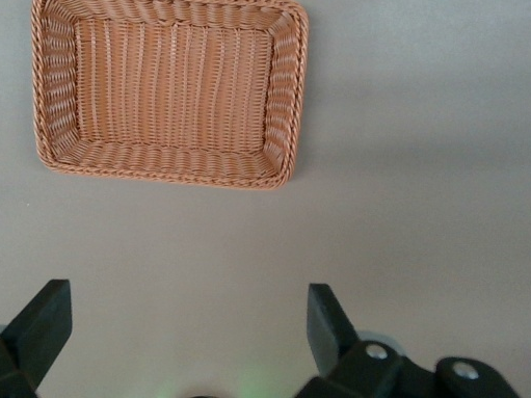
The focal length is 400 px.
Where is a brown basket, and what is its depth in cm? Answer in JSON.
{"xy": [164, 83], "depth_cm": 56.7}
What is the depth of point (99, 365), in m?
0.683
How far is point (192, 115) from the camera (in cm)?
57.7
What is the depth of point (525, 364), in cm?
66.2
